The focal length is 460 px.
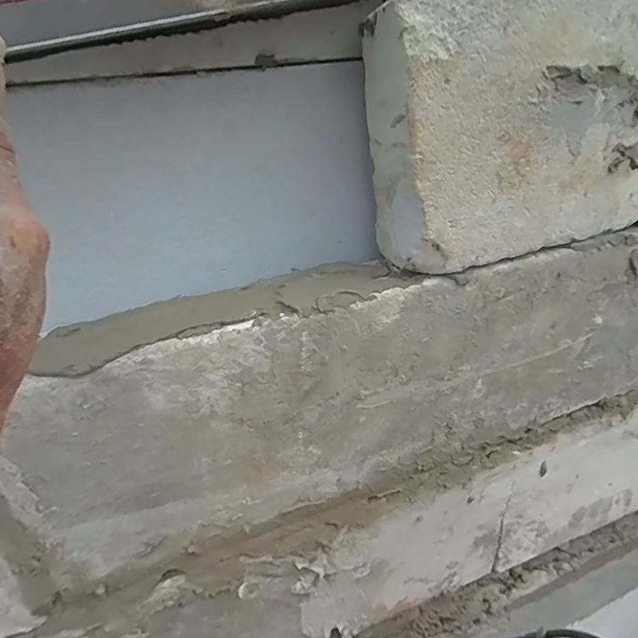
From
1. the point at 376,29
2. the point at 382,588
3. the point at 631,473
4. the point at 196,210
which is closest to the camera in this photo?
the point at 376,29

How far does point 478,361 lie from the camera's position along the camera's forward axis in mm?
409

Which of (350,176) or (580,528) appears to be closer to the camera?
(350,176)

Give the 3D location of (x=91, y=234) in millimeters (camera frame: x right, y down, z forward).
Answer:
(-174, -66, 368)

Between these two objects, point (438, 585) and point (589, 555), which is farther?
point (589, 555)

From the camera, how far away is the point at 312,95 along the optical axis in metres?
0.370

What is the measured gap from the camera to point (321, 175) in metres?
0.404

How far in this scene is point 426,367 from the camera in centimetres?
39.2

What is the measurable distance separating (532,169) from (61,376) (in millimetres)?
360

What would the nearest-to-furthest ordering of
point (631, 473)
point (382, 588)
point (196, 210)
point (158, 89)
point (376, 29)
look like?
point (376, 29)
point (158, 89)
point (196, 210)
point (382, 588)
point (631, 473)

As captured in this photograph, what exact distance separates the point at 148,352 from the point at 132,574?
197 mm

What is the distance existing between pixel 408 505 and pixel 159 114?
41.3 centimetres

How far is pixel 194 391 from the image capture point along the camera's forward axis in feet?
1.098

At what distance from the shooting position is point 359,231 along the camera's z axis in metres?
0.434

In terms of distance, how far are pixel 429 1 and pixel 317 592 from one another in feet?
1.692

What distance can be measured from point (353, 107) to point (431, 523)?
0.419 metres

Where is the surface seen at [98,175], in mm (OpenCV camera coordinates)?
(-165, -109, 357)

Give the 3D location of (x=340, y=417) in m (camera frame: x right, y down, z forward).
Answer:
(0.019, 0.081, 0.384)

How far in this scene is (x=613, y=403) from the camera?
1.658 ft

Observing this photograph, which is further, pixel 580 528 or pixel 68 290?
pixel 580 528

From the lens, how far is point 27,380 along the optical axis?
0.978ft

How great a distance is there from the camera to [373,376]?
378mm

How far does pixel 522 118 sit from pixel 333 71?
0.154 m
